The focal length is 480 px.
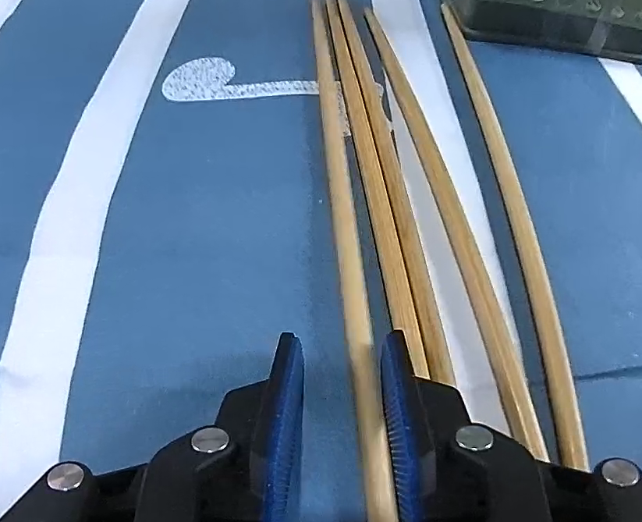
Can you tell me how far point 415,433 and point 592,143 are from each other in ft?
0.55

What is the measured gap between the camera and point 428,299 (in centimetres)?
13.9

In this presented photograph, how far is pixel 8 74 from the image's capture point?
0.664 feet

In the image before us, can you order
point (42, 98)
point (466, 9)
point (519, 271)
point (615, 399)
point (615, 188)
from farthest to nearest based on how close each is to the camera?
point (466, 9)
point (42, 98)
point (615, 188)
point (519, 271)
point (615, 399)

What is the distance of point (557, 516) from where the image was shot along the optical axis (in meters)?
0.07

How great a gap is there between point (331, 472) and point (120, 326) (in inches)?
2.89

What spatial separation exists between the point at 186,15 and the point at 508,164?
0.596 feet

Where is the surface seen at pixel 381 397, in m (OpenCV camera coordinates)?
(0.016, 0.036, 0.124)

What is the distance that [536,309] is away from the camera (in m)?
0.14

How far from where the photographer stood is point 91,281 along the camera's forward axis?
0.466 feet

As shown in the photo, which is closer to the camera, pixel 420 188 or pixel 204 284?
pixel 204 284

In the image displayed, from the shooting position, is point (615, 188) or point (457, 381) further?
point (615, 188)

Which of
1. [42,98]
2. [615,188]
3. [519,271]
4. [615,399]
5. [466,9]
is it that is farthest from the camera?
[466,9]

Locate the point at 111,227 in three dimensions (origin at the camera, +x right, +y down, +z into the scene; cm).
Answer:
(-7.2, -1.1, 15.3)

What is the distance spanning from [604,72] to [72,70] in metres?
0.28

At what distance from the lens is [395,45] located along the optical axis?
0.704ft

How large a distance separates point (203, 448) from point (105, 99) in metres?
0.17

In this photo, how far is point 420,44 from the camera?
0.708 feet

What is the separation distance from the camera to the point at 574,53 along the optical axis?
0.737 ft

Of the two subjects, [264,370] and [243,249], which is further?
[243,249]

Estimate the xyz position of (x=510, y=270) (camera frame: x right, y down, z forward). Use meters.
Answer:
(0.062, 0.004, 0.149)

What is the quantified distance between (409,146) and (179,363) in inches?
4.47

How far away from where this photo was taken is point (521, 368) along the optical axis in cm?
12.9
